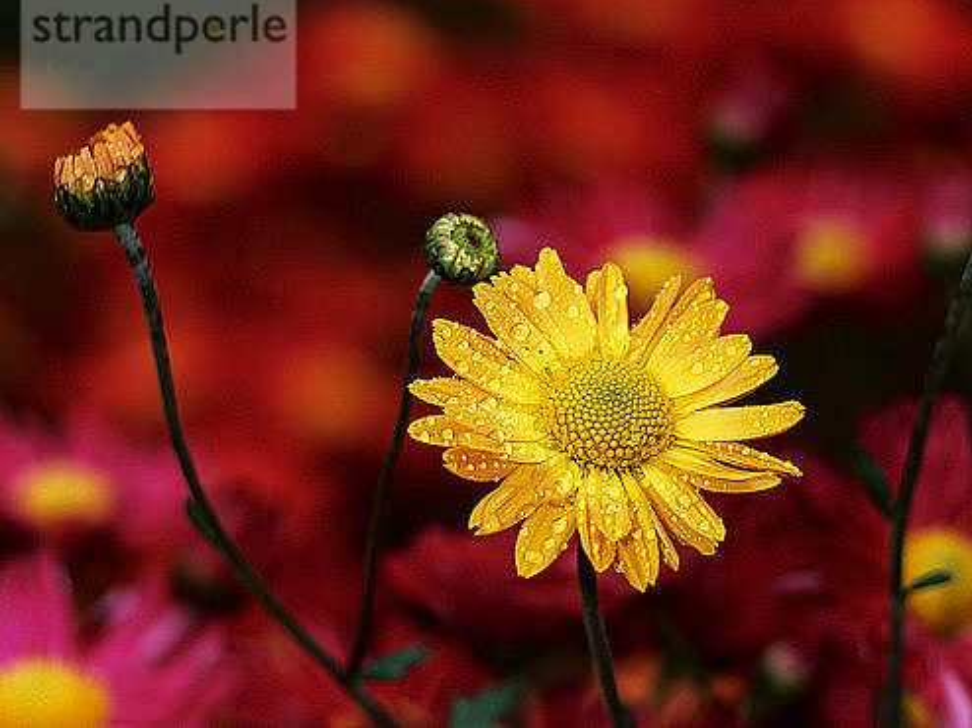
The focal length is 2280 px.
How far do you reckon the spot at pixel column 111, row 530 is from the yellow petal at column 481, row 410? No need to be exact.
14 centimetres

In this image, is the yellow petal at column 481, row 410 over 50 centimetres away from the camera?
No

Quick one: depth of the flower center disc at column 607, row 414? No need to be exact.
28 centimetres

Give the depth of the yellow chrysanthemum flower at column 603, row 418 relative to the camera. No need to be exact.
28 centimetres

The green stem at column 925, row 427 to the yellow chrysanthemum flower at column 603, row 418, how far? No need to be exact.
4 centimetres

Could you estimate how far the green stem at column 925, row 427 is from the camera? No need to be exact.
29 centimetres

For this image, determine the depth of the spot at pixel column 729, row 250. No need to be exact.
41 centimetres

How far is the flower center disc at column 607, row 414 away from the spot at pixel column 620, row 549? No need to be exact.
2 centimetres

